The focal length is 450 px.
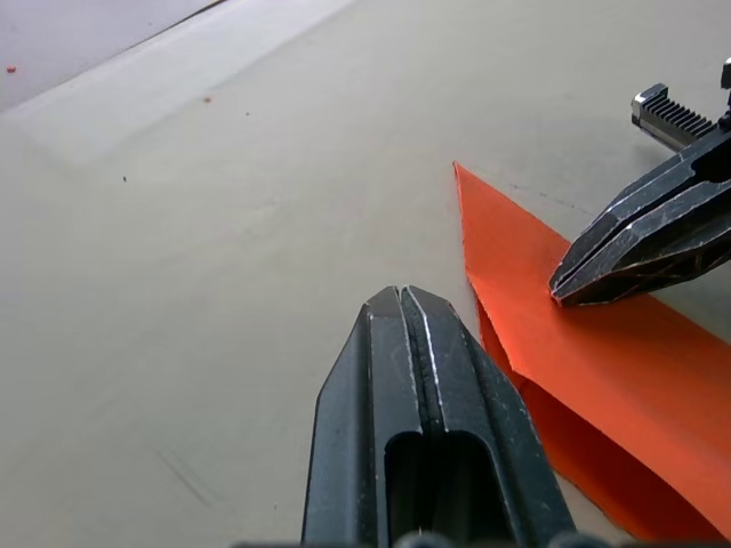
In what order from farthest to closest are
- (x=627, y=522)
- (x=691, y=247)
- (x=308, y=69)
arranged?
(x=308, y=69)
(x=691, y=247)
(x=627, y=522)

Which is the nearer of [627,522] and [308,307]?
[627,522]

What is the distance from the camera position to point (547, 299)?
0.139 m

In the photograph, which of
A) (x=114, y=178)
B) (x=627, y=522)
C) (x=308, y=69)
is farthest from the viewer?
(x=308, y=69)

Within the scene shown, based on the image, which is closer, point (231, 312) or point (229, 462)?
point (229, 462)

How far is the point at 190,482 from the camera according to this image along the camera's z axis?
0.108m

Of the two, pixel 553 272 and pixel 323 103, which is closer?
pixel 553 272

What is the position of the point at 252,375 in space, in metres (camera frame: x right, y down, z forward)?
(-0.032, 0.029, 0.126)

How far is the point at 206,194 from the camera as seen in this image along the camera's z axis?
0.551 feet

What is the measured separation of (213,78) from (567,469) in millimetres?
212

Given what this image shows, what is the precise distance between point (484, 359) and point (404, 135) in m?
0.142

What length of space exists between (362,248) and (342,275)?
0.014m

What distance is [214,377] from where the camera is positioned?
125mm

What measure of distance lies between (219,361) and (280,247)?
0.149 ft

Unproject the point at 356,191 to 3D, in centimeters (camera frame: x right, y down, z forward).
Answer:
(-0.3, -3.1, 17.3)

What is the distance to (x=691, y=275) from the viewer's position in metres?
0.127

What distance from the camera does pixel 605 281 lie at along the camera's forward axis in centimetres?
13.1

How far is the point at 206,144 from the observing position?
0.185m

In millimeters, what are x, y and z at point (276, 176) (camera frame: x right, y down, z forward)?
(-35, -38, 176)

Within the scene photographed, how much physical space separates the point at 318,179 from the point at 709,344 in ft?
0.467

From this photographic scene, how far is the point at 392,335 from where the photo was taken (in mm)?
69

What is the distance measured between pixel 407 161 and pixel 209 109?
0.303ft

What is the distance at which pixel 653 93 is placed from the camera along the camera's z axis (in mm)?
182
